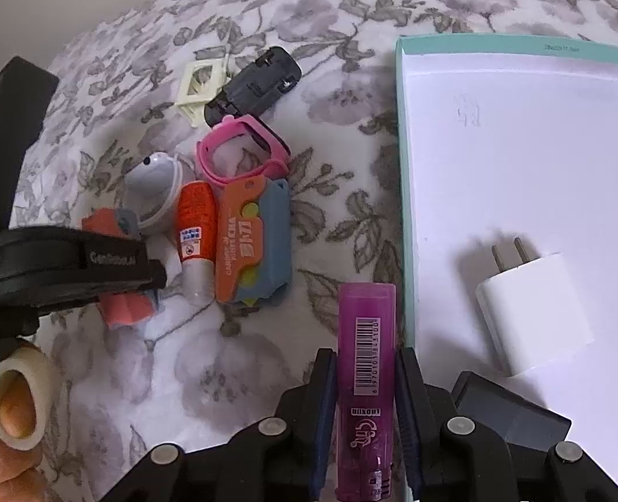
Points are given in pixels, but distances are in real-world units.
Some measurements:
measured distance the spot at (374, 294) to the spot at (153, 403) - 6 in
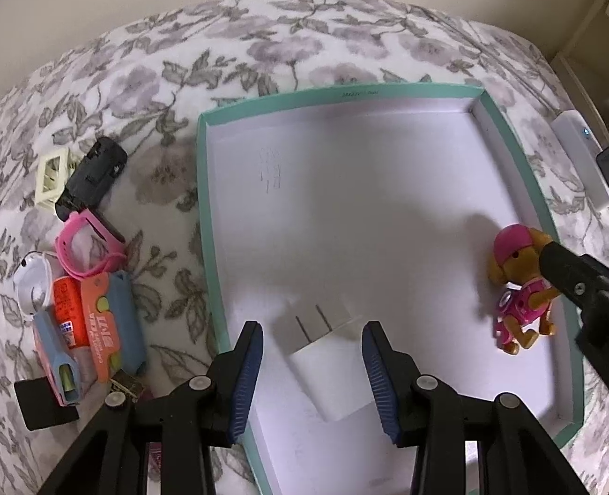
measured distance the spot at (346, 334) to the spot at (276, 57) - 9 in
